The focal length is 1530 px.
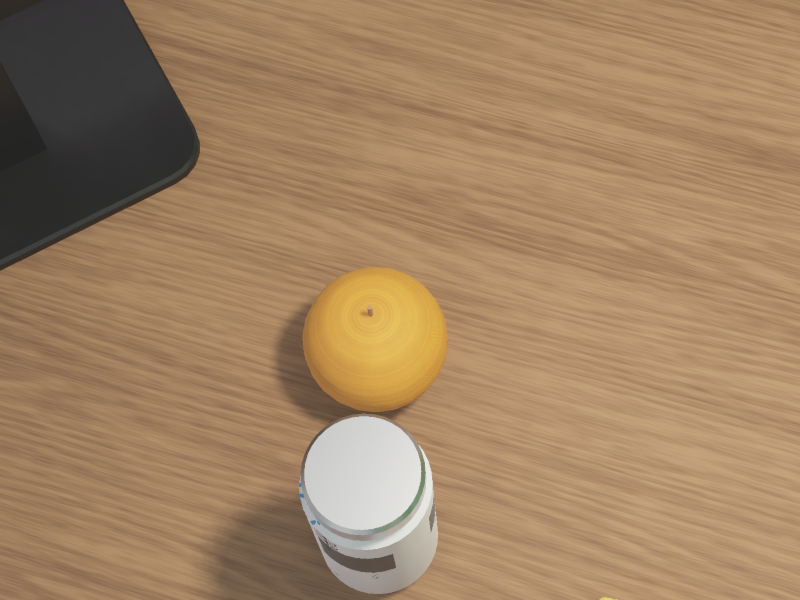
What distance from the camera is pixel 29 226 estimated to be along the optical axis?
885mm

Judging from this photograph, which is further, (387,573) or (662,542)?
(662,542)

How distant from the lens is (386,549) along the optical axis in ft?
2.34

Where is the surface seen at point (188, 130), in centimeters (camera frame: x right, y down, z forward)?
(-12.5, -10.0, 90.4)

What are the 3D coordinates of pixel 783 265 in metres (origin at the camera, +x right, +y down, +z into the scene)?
(0.216, -0.019, 0.864)

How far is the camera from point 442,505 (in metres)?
0.82

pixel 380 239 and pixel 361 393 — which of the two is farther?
pixel 380 239

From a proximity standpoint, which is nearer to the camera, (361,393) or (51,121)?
(361,393)

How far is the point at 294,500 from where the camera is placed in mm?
826

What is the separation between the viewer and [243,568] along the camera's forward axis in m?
0.81

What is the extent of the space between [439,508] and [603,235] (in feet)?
0.61

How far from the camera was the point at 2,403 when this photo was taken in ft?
2.81

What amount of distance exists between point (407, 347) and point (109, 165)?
0.23 m

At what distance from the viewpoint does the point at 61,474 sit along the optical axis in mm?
838

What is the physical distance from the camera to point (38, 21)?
3.079 feet

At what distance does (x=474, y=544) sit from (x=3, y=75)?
356 millimetres

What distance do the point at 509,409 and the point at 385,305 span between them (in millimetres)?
101
